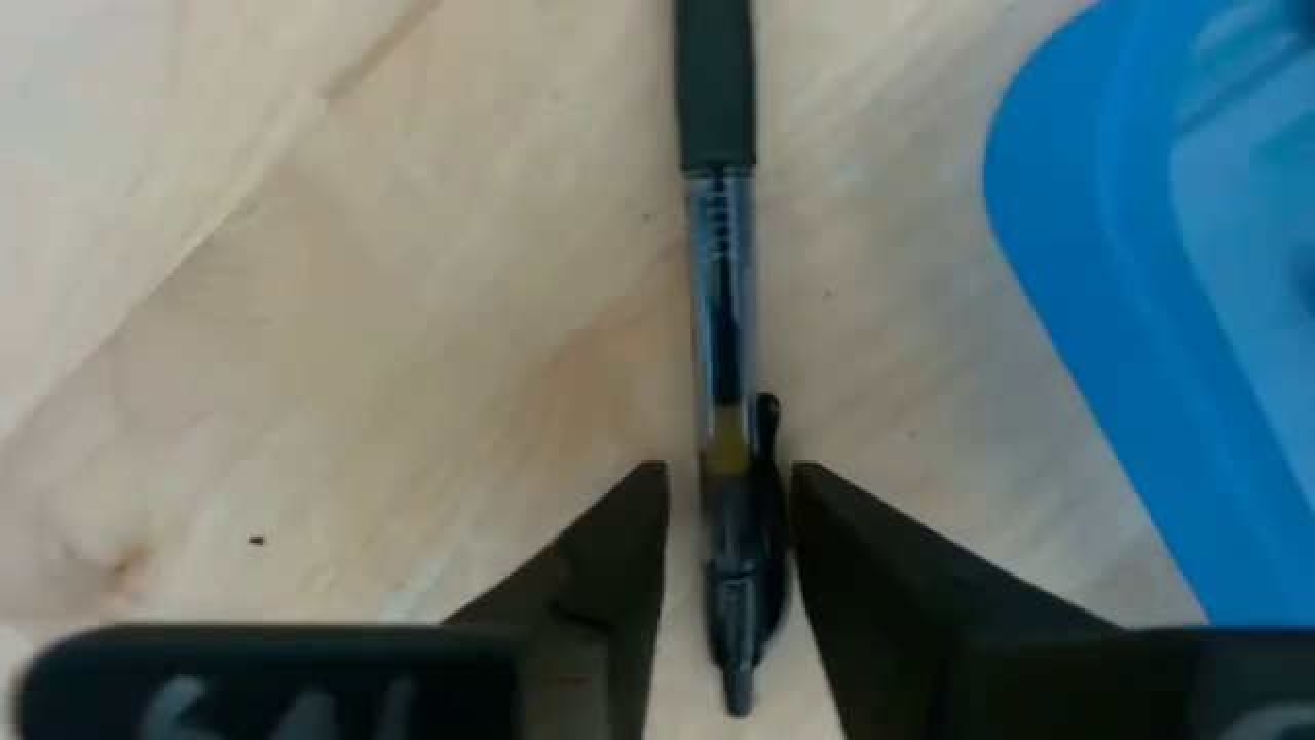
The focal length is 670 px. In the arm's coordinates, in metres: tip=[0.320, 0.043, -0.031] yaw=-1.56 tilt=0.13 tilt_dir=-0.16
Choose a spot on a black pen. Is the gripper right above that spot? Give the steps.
Black pen: pixel (742, 496)
Going straight down, the gripper lands at: (724, 483)
Offset right in the image ≈ 0.000 m
Offset up in the image ≈ 0.005 m
Image right, in the arm's axes = (cos(yaw), sin(yaw)) = (cos(-1.56), sin(-1.56)) = (0.011, -1.000)
Image up, in the arm's axes = (-sin(yaw), cos(yaw)) = (1.000, 0.011)
Move = offset right × image right + offset up × image up = 0.000 × (0.011, -1.000) + 0.005 × (1.000, 0.011) = (0.005, 0.000) m
New position = tip + move = (0.320, 0.043) + (0.005, 0.000) = (0.325, 0.043) m
Distance to move = √(0.005² + 0.000²) = 0.005 m
Lined up (within 0.02 m)? 0.005 < 0.02, so yes
